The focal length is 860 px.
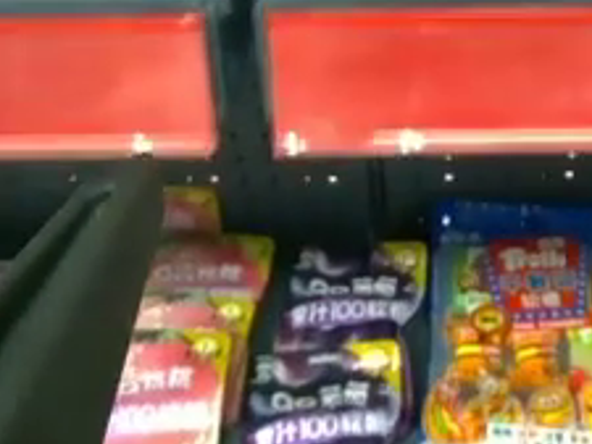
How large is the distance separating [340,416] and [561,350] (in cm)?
15.6

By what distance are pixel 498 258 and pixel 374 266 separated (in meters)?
0.096

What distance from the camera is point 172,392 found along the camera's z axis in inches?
23.33

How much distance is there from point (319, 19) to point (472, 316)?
1.301 ft

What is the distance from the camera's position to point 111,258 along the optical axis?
112 mm

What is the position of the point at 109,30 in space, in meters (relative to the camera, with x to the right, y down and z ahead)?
(-0.051, -0.054, 0.255)

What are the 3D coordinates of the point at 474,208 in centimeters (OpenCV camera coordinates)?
(13.9, -0.9, 65.8)

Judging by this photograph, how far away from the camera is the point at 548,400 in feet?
1.799

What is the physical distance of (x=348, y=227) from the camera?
703 millimetres

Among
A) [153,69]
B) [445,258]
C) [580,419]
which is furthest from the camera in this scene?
[445,258]

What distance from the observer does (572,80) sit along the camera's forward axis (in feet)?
0.760

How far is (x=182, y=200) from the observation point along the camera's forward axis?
0.713 m

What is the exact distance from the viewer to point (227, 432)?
1.978ft

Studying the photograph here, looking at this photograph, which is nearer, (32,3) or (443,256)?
(32,3)

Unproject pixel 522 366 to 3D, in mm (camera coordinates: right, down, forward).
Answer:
(153, 99, 567)

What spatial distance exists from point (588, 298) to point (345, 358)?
178mm

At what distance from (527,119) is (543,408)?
357 mm

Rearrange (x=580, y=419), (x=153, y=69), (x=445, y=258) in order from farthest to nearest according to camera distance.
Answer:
(x=445, y=258)
(x=580, y=419)
(x=153, y=69)

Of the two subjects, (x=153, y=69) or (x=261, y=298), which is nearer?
(x=153, y=69)

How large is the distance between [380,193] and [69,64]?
44.0 cm

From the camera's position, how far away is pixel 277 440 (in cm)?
57.7

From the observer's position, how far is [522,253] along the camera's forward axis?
2.050 ft

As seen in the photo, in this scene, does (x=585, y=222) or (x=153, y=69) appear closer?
(x=153, y=69)
